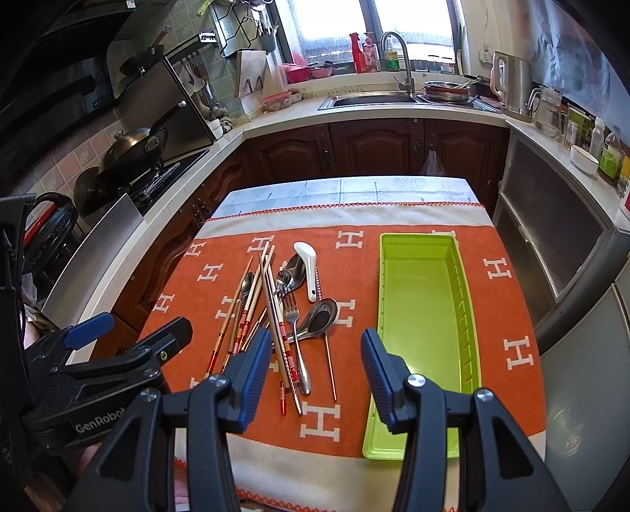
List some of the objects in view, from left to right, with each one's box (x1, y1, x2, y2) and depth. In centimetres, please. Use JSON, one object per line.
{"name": "black wok", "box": [99, 100, 186, 186], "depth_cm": 50.5}
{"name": "metal spoon", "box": [277, 254, 306, 291], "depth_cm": 37.5}
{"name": "metal fork", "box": [283, 291, 312, 396], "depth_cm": 34.6}
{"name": "metal spoon", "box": [289, 298, 338, 343], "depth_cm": 31.7}
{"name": "white ceramic spoon", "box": [294, 241, 317, 303], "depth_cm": 38.6}
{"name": "stainless steel sink", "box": [318, 92, 419, 110], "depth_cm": 93.7}
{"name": "green plastic tray", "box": [362, 233, 481, 460], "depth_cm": 29.5}
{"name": "metal faucet", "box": [380, 31, 415, 97], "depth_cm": 88.4}

